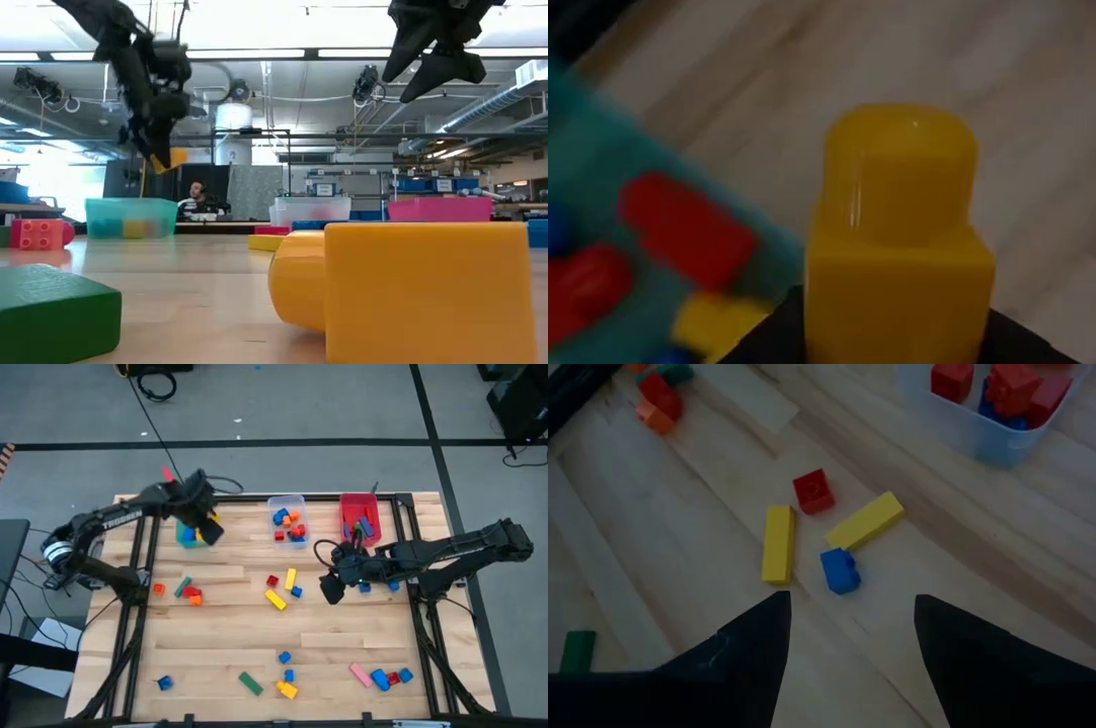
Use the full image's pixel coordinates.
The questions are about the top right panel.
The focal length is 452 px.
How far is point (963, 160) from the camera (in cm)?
8.0
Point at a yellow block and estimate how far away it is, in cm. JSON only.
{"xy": [899, 259], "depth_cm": 7.7}
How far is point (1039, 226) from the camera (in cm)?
23.0
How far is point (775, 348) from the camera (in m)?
0.073
